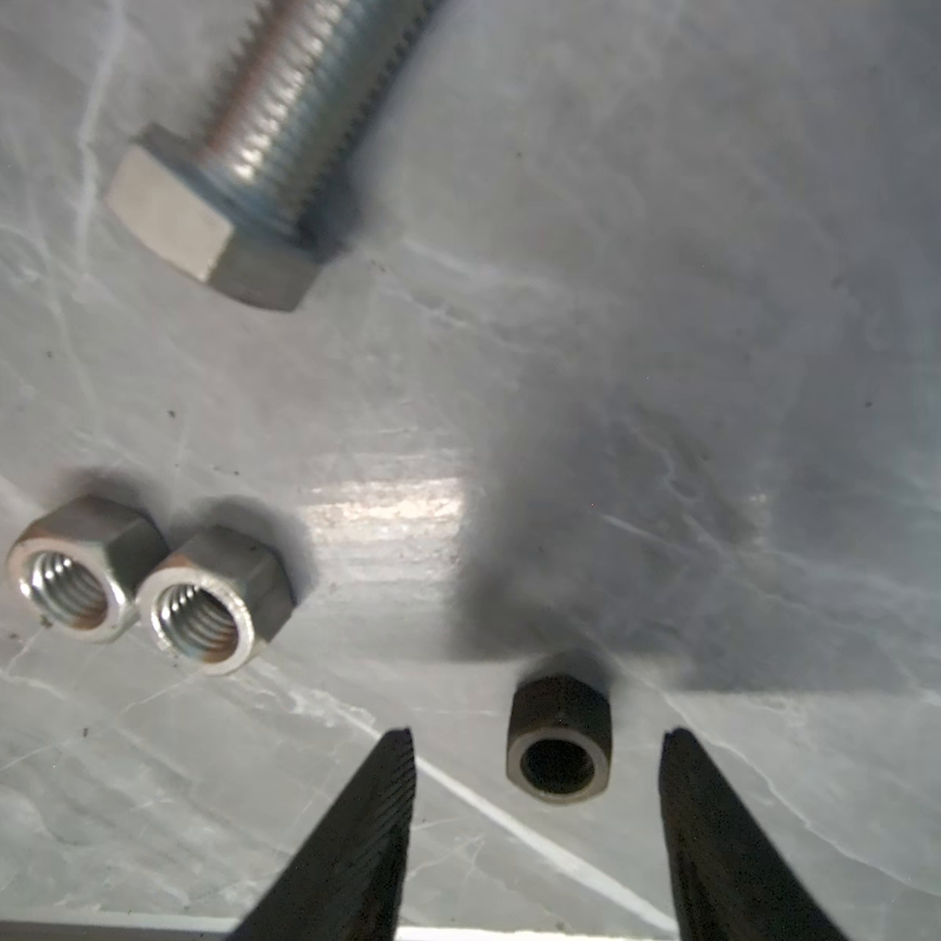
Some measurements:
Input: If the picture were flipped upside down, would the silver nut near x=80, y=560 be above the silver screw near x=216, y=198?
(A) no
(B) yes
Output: B
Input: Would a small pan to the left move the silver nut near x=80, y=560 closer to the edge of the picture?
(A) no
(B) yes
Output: A
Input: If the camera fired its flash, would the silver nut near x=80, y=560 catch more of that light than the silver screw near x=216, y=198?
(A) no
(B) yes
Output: A
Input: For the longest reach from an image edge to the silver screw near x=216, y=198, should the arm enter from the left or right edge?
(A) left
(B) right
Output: B
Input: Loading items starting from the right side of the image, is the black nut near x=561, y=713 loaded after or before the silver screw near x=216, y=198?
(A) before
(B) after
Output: A
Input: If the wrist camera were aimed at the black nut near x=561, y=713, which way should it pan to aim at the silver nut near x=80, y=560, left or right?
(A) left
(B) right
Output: A
